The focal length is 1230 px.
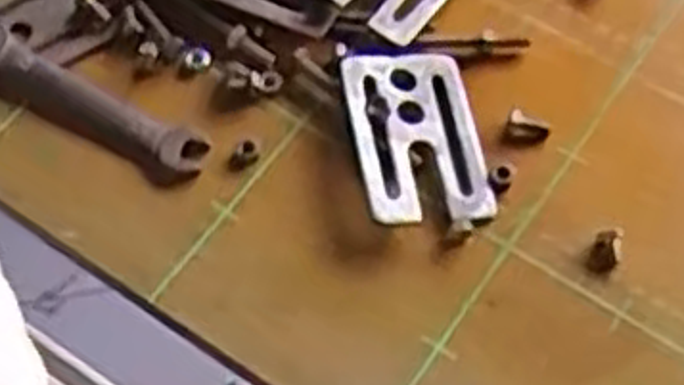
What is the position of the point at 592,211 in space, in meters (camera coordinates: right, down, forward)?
(0.101, 0.008, 0.492)

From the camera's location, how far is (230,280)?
485 millimetres

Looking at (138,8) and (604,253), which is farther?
(138,8)

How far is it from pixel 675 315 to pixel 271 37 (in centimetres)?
20.2

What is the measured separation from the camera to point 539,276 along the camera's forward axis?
0.48 metres

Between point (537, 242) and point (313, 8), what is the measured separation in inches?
5.45

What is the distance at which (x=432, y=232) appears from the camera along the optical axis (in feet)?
1.60

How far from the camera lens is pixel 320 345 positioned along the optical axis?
47.1 cm

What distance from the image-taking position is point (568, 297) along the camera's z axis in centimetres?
47.8

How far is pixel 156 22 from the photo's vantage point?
53.6cm

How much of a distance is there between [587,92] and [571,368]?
0.12 meters

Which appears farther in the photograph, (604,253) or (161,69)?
(161,69)

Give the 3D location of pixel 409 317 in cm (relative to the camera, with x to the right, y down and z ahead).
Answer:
(2.6, 4.8, 47.7)

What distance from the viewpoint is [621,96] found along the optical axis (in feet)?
1.71

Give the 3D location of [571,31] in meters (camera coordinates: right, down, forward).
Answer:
(0.102, -0.071, 0.542)

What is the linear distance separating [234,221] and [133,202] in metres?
0.04

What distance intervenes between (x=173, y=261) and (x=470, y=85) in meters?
0.15

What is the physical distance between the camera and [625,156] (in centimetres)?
50.8

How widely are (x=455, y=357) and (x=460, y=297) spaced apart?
25mm

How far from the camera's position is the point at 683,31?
1.748 feet
